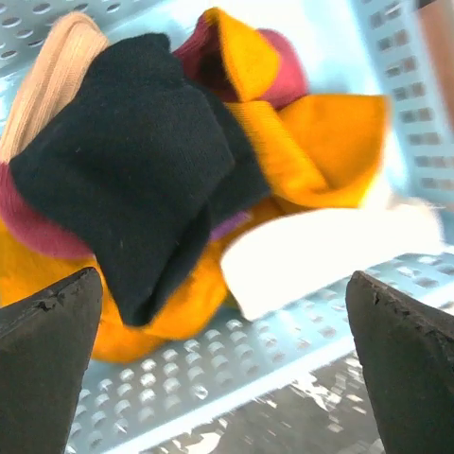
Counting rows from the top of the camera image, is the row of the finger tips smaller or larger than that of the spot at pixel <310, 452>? smaller
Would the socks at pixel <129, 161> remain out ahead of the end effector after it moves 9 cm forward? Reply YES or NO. NO
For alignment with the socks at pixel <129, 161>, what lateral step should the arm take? left 4 cm
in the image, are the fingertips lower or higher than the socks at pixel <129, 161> lower
